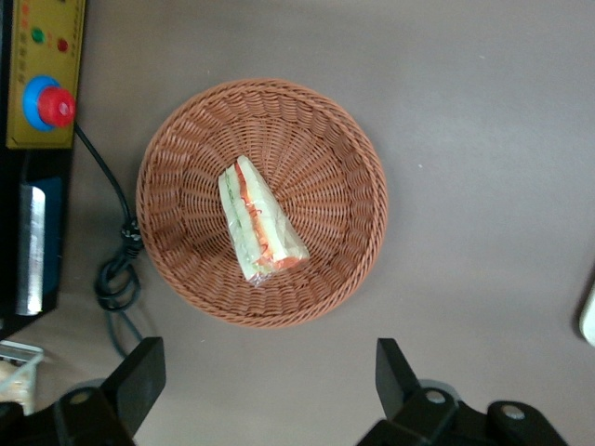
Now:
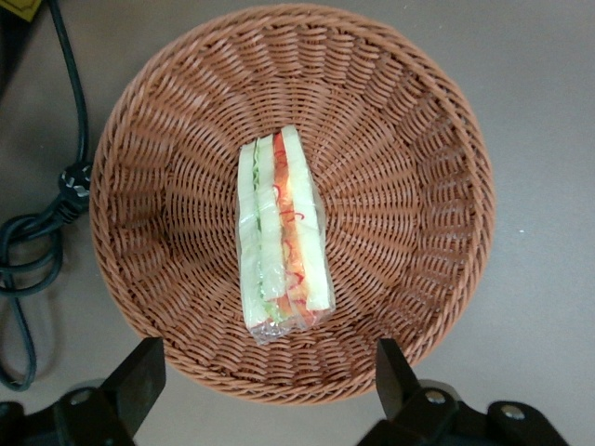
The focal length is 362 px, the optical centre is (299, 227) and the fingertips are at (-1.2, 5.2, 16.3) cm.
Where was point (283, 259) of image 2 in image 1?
[255, 239]
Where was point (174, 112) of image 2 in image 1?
[171, 171]
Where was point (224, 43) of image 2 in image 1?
[184, 123]
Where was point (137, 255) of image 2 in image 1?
[181, 263]
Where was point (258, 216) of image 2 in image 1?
[238, 218]
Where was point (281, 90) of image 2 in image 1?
[230, 133]
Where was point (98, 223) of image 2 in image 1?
[153, 253]
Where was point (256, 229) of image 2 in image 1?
[238, 227]
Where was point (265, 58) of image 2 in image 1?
[212, 118]
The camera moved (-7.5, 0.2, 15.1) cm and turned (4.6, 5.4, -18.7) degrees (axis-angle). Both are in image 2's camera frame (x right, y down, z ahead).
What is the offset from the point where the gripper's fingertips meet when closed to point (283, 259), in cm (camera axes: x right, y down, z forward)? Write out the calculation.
Match in image 1: (255, 239)
Lens distortion: small
Without the rotation = (255, 239) rotated by (-4.6, -5.4, 18.7) degrees = (214, 247)
Disparity in x = 214 − 283 = -69 px
Pixels from centre = 214 − 299 = -85 px
Depth = (focal length × move right − pixels from centre × move ahead) ÷ disparity = (362 × (-7.5) − (-85) × 15.1) ÷ (-69) = (-2715 − (-1283.5)) ÷ (-69) = -1431.5 ÷ (-69) = 20.7 cm
Right of the camera = (x − centre x) × depth ÷ focal length = (283 − 299) × 20.7 ÷ 362 = -0.9 cm
Down from the camera = (y − centre y) × depth ÷ focal length = (259 − 227) × 20.7 ÷ 362 = 1.8 cm
Offset = (right, down, depth) − fingertips = (-0.9, 1.8, 20.7) − (-1.2, 5.2, 16.3) = (0.3, -3.4, 4.4) cm
If I closed now, would that point be between the fingertips? no
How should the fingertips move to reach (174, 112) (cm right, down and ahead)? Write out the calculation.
Match in image 1: (171, 171)
Lens distortion: small
Without the rotation = (171, 171) rotated by (-4.6, -5.4, 18.7) degrees = (155, 154)
Disparity in y = 154 − 112 = 42 px
Pixels from centre = 154 − 227 = -73 px
Depth = (focal length × move down − pixels from centre × move ahead) ÷ disparity = (362 × 0.2 − (-73) × 15.1) ÷ 42 = (72.4 − (-1102.3)) ÷ 42 = 1174.7 ÷ 42 = 28.0 cm
Right of the camera ≈ -9.8 cm
Down from the camera ≈ -8.9 cm
Offset = (right, down, depth) − fingertips = (-9.8, -8.9, 28.0) − (-1.2, 5.2, 16.3) = (-8.6, -14.1, 11.7) cm
If I closed now, would that point be between the fingertips? no
